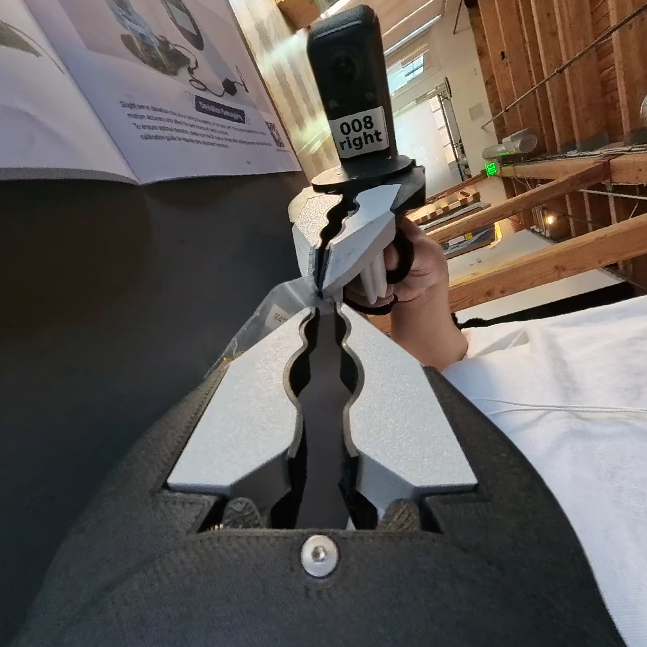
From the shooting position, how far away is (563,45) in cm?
408.4

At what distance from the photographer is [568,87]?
13.753 feet

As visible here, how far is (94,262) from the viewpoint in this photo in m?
0.109

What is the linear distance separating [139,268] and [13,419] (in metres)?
0.063

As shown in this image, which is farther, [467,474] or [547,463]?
[547,463]

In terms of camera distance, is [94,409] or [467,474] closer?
[467,474]

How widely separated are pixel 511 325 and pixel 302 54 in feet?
20.799

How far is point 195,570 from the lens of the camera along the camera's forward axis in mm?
47

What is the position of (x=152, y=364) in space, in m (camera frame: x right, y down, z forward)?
(-0.061, 0.015, 0.115)

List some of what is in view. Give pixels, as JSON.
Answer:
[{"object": "small clear plastic bag", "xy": [274, 306]}, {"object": "open booklet", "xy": [75, 82]}]

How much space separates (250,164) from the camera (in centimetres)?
22.7

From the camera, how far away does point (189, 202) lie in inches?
6.30

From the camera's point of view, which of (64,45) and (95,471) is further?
(64,45)

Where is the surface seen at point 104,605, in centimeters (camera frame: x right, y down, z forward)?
(-3.1, 4.1, 4.4)

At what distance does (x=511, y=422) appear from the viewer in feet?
0.724

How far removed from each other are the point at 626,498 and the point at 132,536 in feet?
0.744

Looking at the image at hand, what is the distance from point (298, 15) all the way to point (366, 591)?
272.07 inches

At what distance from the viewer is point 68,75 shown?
0.392 feet
